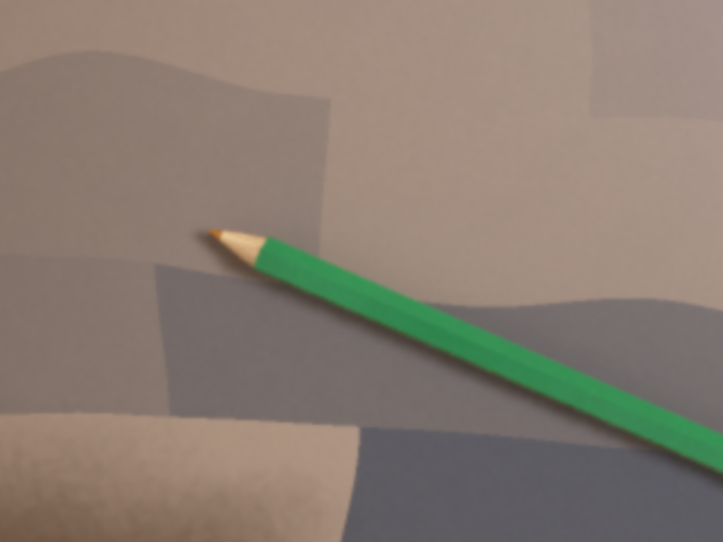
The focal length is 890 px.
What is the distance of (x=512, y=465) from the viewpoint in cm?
21.1

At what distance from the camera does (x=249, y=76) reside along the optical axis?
0.648 ft

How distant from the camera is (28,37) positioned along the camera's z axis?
204mm

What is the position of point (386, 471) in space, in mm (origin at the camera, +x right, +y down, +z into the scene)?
(6, 48, 217)

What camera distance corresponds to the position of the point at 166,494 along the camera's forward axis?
22.9cm

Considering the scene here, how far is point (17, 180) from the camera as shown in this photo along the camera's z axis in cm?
21.3

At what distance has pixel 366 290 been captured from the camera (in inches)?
7.80

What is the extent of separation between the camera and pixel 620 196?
0.622 ft

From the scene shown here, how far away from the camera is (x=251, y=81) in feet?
0.649
